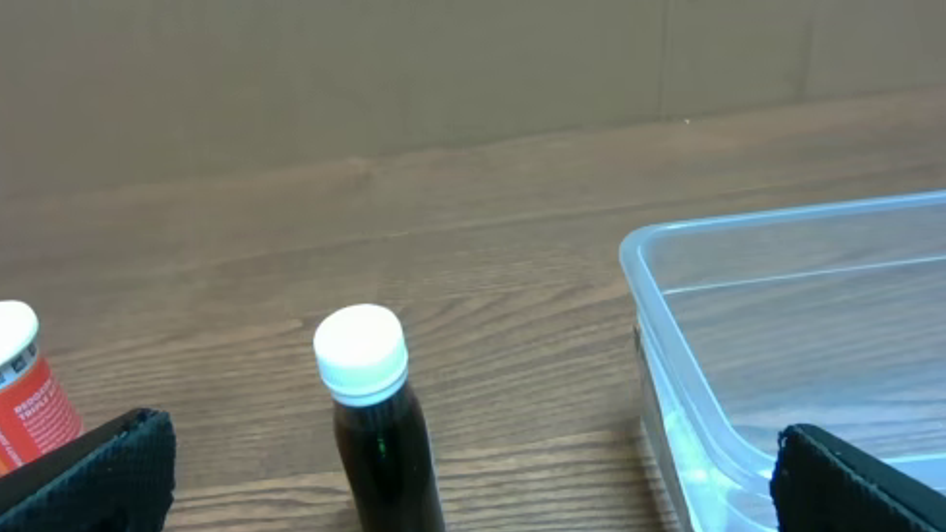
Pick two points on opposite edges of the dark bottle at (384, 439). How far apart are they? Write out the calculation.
True span ≈ 3.1 cm
Edge pixels: (338, 450), (427, 429)
Span in the image = √((427 − 338)² + (450 − 429)²) = 91 px
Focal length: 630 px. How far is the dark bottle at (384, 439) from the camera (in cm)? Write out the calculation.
Distance = focal length × true span / span in the image = 630 × 3.1 / 91 = 21.5 cm
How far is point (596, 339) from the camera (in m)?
0.36
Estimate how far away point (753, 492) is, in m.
0.17
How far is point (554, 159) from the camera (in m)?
0.57
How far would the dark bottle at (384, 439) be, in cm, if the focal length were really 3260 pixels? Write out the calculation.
Distance = focal length × true span / span in the image = 3260 × 3.1 / 91 = 111.1 cm
